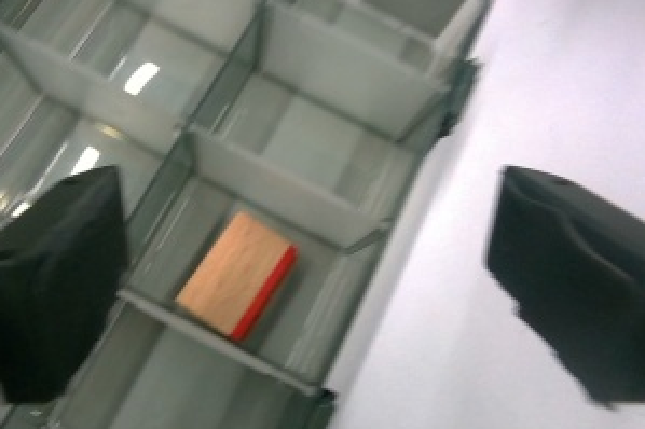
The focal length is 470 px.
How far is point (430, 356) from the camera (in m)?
0.165
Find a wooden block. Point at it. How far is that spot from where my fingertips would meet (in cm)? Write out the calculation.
Where the fingertips would meet: at (318, 219), depth ≈ 11.2 cm
Wooden block: at (227, 292), depth ≈ 14.7 cm
Forward = object depth − fingertip depth = 14.7 − 11.2 = 3.5 cm
Right of the fingertips ≈ -2.5 cm
Down from the fingertips ≈ 2.3 cm
Distance = √(forward² + right² + down²) = √(3.5² + (-2.5)² + 2.3²) = 4.9 cm
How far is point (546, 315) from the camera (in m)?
0.082
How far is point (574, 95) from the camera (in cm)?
19.9
